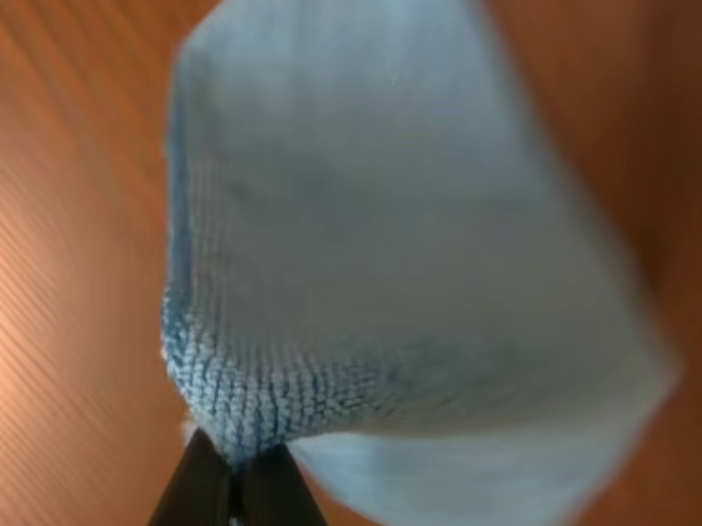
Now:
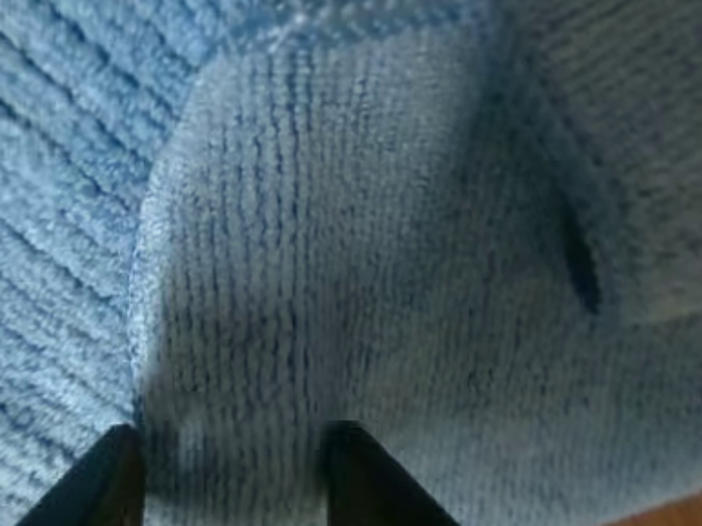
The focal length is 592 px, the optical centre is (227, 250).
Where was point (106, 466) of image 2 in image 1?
on the gripper
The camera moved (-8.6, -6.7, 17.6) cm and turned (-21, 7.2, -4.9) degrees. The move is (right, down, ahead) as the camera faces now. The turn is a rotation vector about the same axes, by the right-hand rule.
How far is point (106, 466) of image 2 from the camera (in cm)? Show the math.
Same point in image 1: it moves with the camera, so can't triangulate
Estimated depth ~ 7.7 cm
